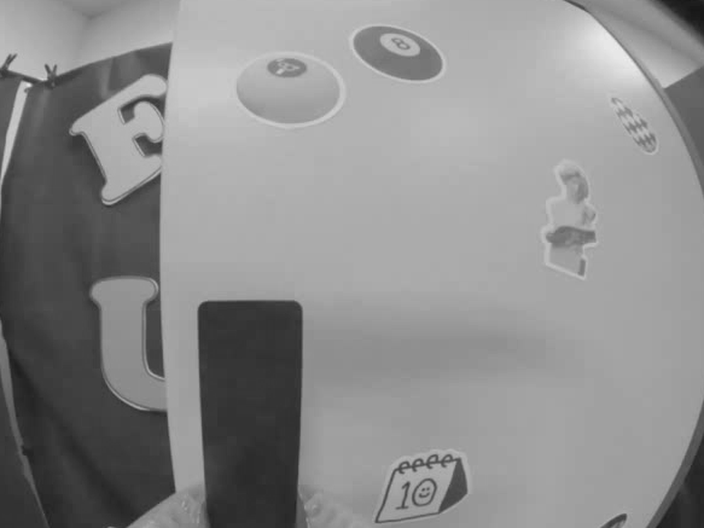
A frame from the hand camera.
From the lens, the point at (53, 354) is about 26.6 in away.
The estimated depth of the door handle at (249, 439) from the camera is 4.1 in.
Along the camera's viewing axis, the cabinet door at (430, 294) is 6.2 in out.
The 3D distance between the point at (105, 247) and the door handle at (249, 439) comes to 31.9 in.
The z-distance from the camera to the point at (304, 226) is 6.1 in.
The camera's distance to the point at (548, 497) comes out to 6.2 in.
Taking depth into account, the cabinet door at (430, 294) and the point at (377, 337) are 1.2 in apart.
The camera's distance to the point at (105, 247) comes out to 29.0 in.
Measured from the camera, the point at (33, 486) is 24.5 in away.
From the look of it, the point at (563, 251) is 6.7 in from the camera.
